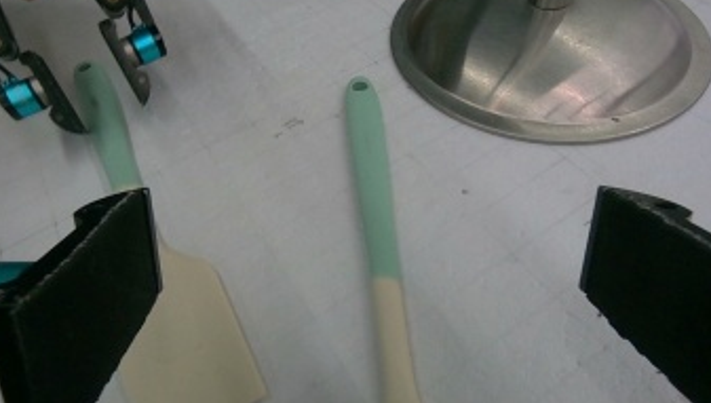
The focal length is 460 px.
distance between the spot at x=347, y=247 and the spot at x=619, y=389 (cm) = 9.3
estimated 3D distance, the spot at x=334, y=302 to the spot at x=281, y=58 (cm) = 14.2
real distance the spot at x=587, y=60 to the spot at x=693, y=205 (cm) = 7.8
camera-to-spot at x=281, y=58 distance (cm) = 24.1
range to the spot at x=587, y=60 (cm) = 21.3
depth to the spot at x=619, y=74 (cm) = 20.8
